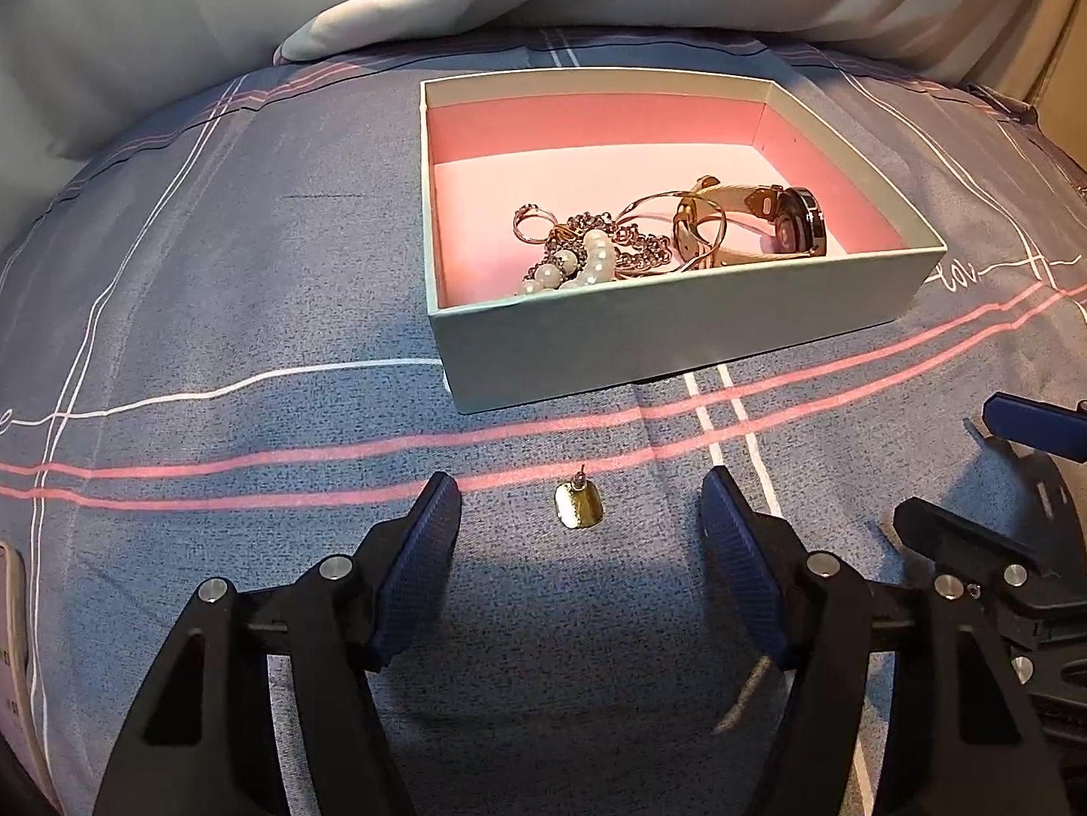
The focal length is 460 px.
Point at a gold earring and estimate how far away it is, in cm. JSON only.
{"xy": [579, 502], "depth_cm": 12.6}
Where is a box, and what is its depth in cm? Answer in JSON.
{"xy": [658, 347], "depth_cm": 13.9}
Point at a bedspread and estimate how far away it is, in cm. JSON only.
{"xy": [207, 271], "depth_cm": 16.7}
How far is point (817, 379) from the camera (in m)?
0.159
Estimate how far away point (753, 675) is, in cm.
9.7
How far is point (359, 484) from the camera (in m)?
0.121
